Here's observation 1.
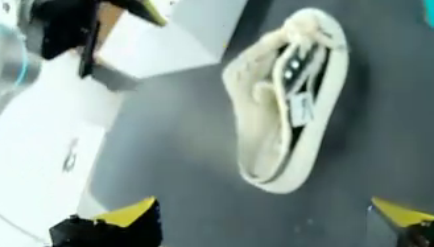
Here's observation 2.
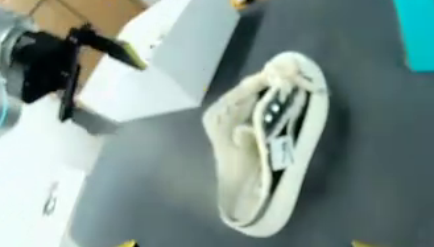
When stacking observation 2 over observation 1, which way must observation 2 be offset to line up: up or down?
up

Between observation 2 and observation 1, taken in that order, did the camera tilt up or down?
down

